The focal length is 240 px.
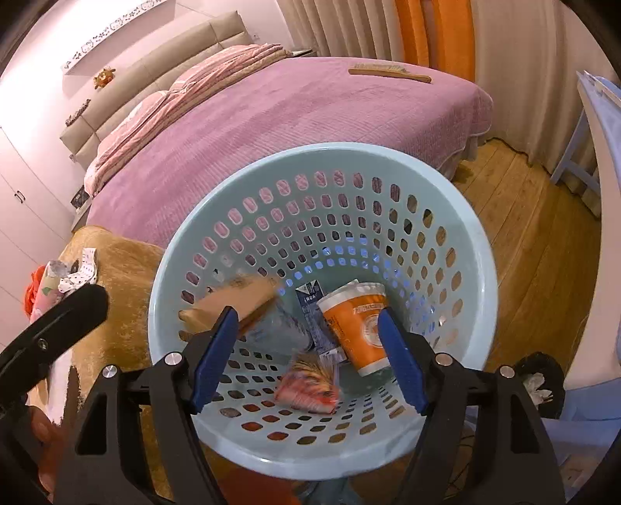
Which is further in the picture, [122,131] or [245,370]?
[122,131]

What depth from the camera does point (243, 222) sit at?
0.824ft

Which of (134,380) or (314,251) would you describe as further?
(314,251)

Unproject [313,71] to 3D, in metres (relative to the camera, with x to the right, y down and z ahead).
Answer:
(0.012, -0.855, 0.891)

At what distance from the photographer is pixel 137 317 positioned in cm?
19.1

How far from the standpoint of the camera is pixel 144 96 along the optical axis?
1.248 metres

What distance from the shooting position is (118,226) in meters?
0.647

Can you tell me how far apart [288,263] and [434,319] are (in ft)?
0.665

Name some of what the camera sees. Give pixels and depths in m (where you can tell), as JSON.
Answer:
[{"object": "light blue perforated basket", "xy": [481, 295], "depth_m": 0.108}, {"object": "colourful snack packet", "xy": [309, 389], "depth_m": 0.208}, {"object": "orange cup", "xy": [359, 326], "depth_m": 0.284}, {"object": "blue carton", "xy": [311, 299], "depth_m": 0.346}, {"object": "pink bottle", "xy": [47, 288]}, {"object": "wooden brush", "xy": [388, 72], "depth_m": 0.675}]

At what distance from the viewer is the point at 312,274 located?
351mm

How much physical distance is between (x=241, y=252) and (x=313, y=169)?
12.2cm

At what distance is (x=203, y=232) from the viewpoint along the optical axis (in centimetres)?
22.2

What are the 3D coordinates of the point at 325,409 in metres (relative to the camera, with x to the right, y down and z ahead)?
(0.014, 0.148, 0.192)

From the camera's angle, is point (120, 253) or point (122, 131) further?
point (122, 131)

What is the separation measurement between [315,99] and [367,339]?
73.2 centimetres

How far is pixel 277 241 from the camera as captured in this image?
11.56 inches

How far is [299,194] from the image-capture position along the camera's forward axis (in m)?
0.256

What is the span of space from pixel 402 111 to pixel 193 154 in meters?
0.684
